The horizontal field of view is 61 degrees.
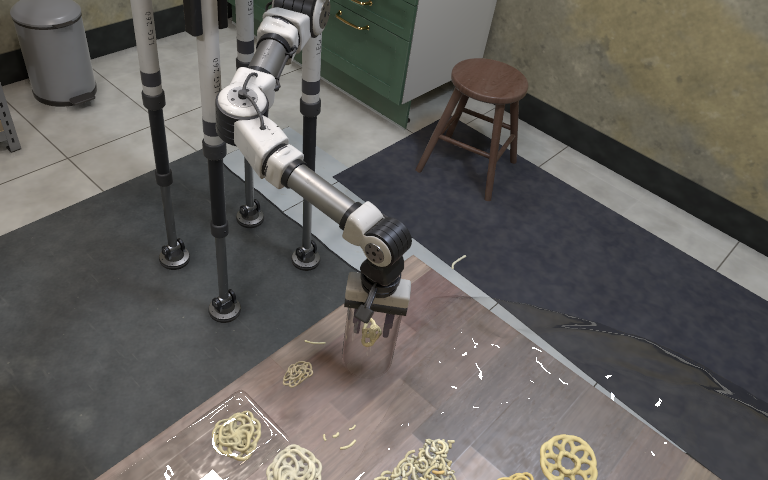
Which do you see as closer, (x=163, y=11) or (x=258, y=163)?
(x=258, y=163)

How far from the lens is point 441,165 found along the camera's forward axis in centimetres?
270.4

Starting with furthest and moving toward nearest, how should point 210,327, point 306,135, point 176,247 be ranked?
point 176,247, point 210,327, point 306,135

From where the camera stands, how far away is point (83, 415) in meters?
1.713

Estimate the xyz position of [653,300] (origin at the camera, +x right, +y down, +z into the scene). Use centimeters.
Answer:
(94.5, 21.2, 228.3)

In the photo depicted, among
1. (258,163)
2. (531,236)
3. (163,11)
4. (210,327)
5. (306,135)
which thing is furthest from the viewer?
(163,11)

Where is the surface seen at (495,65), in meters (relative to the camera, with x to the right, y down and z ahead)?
(0.430, -0.672, 2.508)

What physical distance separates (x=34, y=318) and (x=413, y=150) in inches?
61.12

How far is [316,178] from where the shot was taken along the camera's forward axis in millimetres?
1086

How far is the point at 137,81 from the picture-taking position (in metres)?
2.882

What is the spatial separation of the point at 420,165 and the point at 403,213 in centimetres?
27.5

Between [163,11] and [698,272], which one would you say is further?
[163,11]

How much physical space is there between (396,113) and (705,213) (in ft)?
4.395

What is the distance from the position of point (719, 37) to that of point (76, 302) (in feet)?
7.633

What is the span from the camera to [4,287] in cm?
198.1

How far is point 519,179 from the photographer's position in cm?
270.0

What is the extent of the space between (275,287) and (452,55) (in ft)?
4.432

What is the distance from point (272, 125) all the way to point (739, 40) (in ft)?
6.201

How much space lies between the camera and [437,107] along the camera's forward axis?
303.2 centimetres

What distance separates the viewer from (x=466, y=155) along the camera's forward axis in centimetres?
277.7

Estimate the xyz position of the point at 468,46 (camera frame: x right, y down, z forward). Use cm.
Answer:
(37.4, -85.5, 287.7)

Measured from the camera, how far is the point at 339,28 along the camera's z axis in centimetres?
276.6
